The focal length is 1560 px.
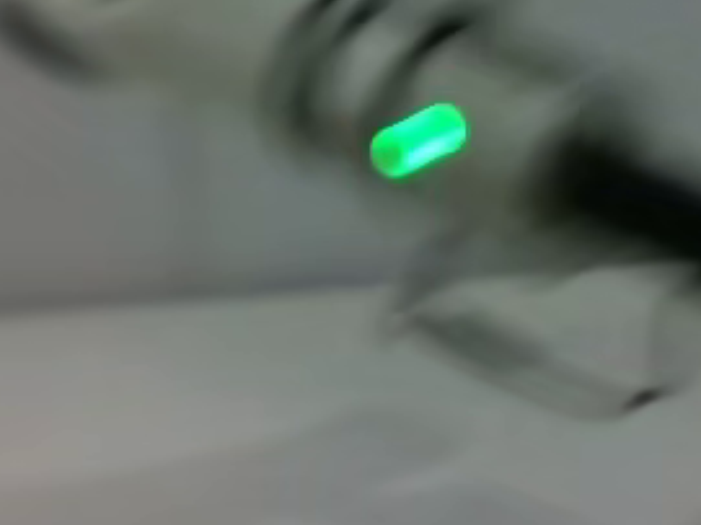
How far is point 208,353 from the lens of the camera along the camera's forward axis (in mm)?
674

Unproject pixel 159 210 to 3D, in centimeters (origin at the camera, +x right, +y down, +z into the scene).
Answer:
(-9.0, -2.5, 74.7)

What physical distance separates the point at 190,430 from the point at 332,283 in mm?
172

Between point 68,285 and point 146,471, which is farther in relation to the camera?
point 68,285

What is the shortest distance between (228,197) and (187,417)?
0.17 m

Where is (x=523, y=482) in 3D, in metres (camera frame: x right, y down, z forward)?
(0.062, 0.078, 0.564)

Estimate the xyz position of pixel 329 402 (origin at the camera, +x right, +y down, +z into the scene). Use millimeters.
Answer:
(-8, 55, 628)

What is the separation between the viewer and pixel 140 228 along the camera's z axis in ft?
2.46

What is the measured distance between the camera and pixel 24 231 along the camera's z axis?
738mm

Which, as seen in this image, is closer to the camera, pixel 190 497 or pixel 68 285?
pixel 190 497

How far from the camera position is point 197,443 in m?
0.59

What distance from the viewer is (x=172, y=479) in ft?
1.86

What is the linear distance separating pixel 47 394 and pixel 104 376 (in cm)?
2.6

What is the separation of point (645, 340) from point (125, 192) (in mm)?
250

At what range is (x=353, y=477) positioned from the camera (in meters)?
0.57

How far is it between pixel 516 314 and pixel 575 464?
0.15 m

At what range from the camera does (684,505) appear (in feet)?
1.80

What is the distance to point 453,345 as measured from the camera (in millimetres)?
672

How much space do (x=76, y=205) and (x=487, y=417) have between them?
237 millimetres

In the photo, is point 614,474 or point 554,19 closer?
point 614,474

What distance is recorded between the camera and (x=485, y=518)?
53.9 centimetres
